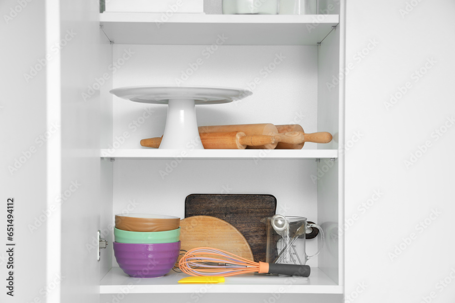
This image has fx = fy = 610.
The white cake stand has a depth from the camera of 4.4 feet.
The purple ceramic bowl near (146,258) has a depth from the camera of 4.2 feet.
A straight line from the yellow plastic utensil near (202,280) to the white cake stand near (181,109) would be 1.2 feet long.
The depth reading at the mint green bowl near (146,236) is 4.2 feet.
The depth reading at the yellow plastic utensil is 4.2 feet.
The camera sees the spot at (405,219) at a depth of 4.1 feet.
